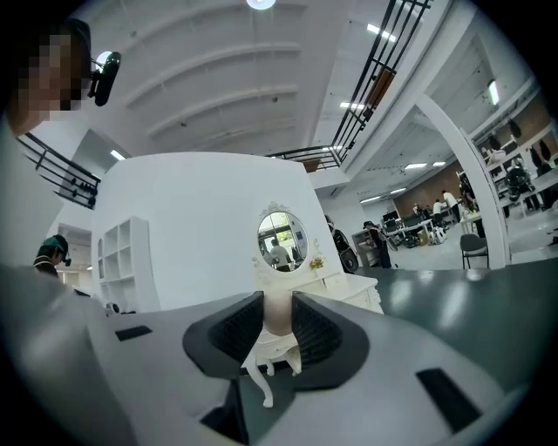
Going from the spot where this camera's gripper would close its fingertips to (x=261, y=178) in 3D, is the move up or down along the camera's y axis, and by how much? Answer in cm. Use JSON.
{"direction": "up", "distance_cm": 55.0}

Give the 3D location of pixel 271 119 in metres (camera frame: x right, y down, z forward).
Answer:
(-0.341, -3.763, 3.902)

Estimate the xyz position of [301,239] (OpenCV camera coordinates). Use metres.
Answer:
(0.188, 0.129, 1.215)

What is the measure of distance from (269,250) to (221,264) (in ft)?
1.476

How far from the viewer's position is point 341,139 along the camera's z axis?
2956 mm

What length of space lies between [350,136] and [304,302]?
3840mm

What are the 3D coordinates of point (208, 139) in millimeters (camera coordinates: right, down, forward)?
(-2561, -3039, 3800)

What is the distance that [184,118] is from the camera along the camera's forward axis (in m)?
2.733

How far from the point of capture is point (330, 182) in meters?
3.099

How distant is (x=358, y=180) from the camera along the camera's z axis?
343.4 centimetres

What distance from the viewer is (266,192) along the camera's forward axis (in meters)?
1.271

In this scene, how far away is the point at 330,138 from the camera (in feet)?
14.291

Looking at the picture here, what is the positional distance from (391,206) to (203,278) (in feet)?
22.960

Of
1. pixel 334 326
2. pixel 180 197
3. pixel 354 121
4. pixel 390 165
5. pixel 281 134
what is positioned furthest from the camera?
pixel 281 134

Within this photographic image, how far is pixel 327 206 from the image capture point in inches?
168.18

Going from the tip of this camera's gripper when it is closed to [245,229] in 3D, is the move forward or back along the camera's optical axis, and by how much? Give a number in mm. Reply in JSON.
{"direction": "forward", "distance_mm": 1055}

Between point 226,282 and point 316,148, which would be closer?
point 226,282

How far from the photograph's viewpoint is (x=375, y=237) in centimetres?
341.4

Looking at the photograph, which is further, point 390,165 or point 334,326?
point 390,165

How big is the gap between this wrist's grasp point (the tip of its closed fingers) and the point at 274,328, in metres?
0.042

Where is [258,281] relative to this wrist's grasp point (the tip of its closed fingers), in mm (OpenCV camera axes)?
(-188, 432, 958)

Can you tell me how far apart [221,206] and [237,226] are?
26.5 centimetres

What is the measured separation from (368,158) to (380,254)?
2.779 metres

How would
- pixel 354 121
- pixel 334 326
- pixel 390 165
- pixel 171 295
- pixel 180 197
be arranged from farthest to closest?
1. pixel 390 165
2. pixel 354 121
3. pixel 180 197
4. pixel 171 295
5. pixel 334 326

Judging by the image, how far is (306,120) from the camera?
3.798m

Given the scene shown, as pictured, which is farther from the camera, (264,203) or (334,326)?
(264,203)

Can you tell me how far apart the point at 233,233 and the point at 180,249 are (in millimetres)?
526
